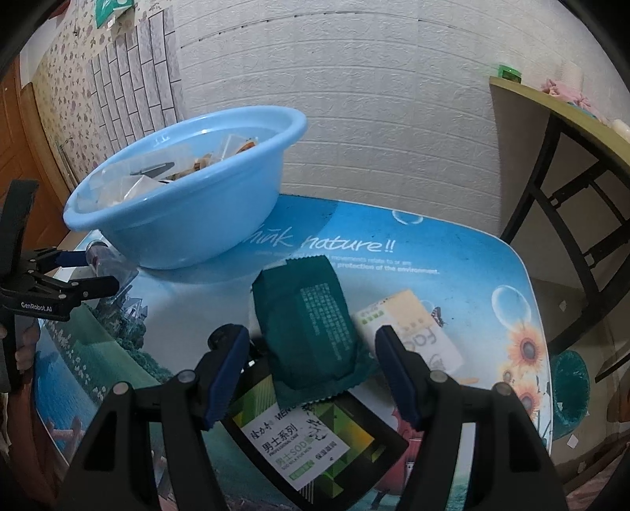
Could you tell me the width of the green packet at (x=320, y=357)?
4.3 centimeters
Depth to the green packet at (x=320, y=357), please.
10.7 centimeters
